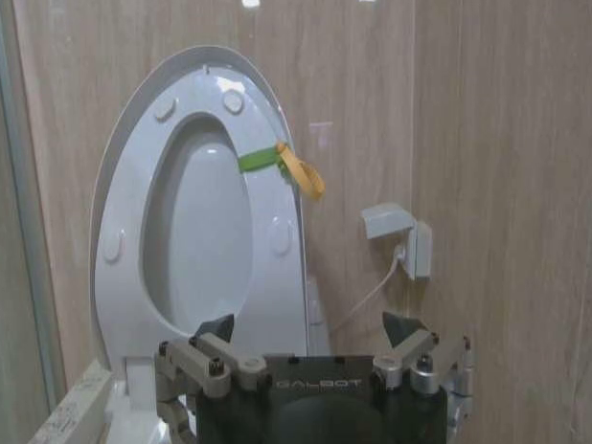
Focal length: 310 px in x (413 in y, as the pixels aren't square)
The camera is separated from the lid at 204,225 by 593 millimeters.
The camera is separated from pixel 421,305 by 773 millimeters.
The camera is separated from pixel 11,116 by 821 millimeters.
The camera is separated from pixel 199,110 by 562 millimeters.
The camera is separated from pixel 169,321 by 571 millimeters.
The camera is separated from pixel 48,78 by 849 millimeters.
Pixel 372,221 is at a depth of 733 millimeters.
